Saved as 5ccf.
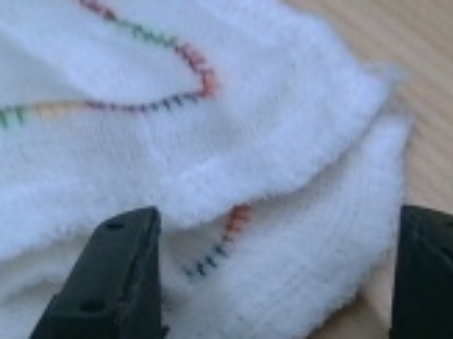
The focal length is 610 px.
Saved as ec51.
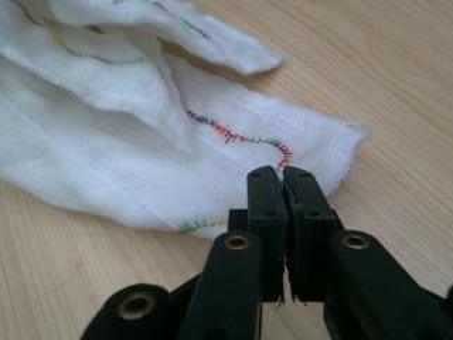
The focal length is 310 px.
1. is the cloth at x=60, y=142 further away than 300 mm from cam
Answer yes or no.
No
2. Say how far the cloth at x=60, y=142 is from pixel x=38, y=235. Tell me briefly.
Best guess: 45 mm.
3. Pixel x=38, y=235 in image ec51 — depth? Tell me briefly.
Looks like 137 mm.
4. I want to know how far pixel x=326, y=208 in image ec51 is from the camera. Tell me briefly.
About 76 mm from the camera.
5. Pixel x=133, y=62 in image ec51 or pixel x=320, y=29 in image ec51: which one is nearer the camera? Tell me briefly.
That would be pixel x=133, y=62 in image ec51.
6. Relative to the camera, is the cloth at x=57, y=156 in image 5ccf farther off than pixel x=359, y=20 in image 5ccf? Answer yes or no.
No
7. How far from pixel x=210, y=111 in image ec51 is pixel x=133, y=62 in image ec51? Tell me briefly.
Looks like 41 mm.
